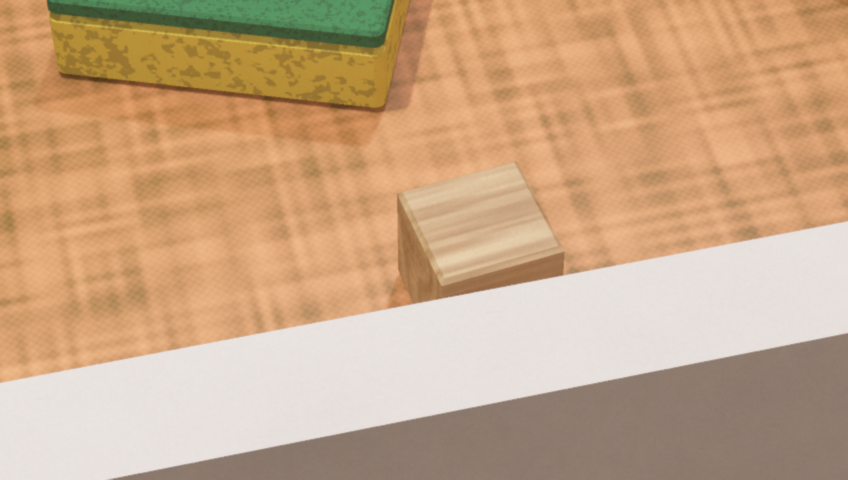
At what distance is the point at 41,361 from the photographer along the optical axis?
1.901 feet

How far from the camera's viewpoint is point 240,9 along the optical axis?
24.28 inches

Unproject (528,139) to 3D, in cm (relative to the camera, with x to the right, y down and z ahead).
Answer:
(2.7, -2.6, 62.6)

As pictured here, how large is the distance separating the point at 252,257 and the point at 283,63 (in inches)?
2.16

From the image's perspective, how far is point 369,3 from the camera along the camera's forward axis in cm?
61.8

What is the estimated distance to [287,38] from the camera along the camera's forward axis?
0.617m

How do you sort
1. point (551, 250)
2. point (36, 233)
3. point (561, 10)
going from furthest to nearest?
point (561, 10) > point (36, 233) > point (551, 250)

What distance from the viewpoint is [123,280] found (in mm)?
596

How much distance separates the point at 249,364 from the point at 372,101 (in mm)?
288

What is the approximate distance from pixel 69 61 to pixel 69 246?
0.191ft

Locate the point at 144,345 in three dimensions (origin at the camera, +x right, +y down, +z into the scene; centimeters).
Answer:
(-6.7, 2.5, 58.3)

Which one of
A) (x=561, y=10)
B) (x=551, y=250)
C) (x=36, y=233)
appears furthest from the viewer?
(x=561, y=10)

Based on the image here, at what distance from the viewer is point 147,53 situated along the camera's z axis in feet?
2.063

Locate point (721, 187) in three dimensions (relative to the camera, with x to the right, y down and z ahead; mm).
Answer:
(75, -13, 615)

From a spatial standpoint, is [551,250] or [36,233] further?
[36,233]

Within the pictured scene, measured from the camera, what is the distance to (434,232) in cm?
56.5

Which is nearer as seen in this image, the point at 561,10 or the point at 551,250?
the point at 551,250

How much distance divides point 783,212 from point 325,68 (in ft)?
0.397

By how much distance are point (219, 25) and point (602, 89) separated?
101mm

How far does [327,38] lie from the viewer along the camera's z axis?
615 millimetres

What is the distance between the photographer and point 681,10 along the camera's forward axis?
0.657m

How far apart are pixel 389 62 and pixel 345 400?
296 millimetres
